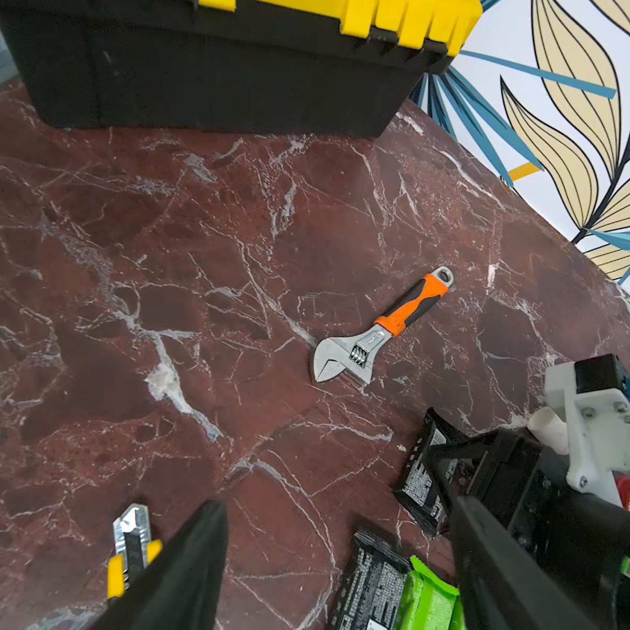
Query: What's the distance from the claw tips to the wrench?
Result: 0.212 metres
